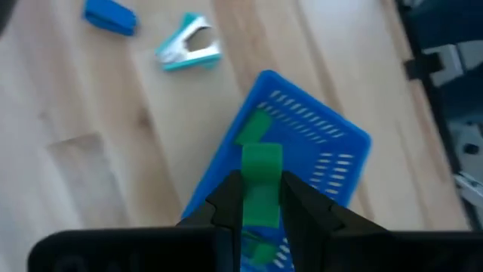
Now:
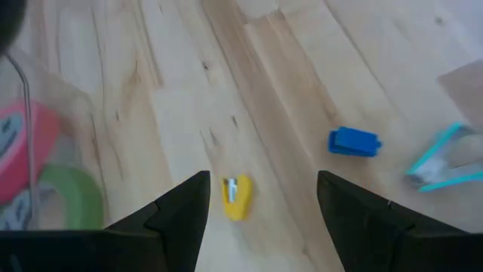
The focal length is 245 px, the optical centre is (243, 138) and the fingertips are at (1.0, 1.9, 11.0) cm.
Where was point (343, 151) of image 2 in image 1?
[101, 23]
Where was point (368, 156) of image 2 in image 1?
[126, 34]
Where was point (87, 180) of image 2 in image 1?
out of view
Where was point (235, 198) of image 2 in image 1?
out of view
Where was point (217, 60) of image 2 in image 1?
out of view
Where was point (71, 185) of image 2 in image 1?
out of view
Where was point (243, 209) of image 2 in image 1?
out of view
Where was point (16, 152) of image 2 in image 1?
out of view
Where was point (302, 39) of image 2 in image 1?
out of view
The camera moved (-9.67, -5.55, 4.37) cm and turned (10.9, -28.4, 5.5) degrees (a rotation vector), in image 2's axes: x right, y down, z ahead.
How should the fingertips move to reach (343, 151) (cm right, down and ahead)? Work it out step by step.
Match in image 1: (101, 23)
Lens distortion: small
Without the rotation = (101, 23) rotated by (-10.9, 28.4, -5.5) degrees = (233, 94)
Parallax in x = 233 - 343 = -110 px
Pixels from centre = 233 - 243 = -10 px
Depth = (focal length * move right - pixels from centre * move ahead) / parallax = (245 * (-9.67) - (-10) * 4.37) / (-110) = (-2369.15 - (-43.7)) / (-110) = -2325.45 / (-110) = 21.1 cm
Right of the camera = (x - centre x) * depth / focal length = (343 - 243) * 21.1 / 245 = 8.6 cm
Down from the camera = (y - centre y) * depth / focal length = (151 - 138) * 21.1 / 245 = 1.1 cm
Offset = (right, down, depth) - fingertips = (8.6, 1.1, 21.1) - (1.0, 1.9, 11.0) = (7.6, -0.8, 10.1) cm
Between the fingers? no
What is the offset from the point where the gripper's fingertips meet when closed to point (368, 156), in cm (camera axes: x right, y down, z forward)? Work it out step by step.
Match in image 1: (126, 34)
Lens distortion: small
Without the rotation = (126, 34) rotated by (-10.9, 28.4, -5.5) degrees = (252, 98)
Parallax in x = 252 - 368 = -116 px
Pixels from centre = 252 - 243 = 9 px
Depth = (focal length * move right - pixels from centre * move ahead) / parallax = (245 * (-9.67) - 9 * 4.37) / (-116) = (-2369.15 - 39.33) / (-116) = -2408.48 / (-116) = 20.8 cm
Right of the camera = (x - centre x) * depth / focal length = (368 - 243) * 20.8 / 245 = 10.6 cm
Down from the camera = (y - centre y) * depth / focal length = (156 - 138) * 20.8 / 245 = 1.5 cm
Offset = (right, down, depth) - fingertips = (10.6, 1.5, 20.8) - (1.0, 1.9, 11.0) = (9.6, -0.4, 9.8) cm
Between the fingers? no
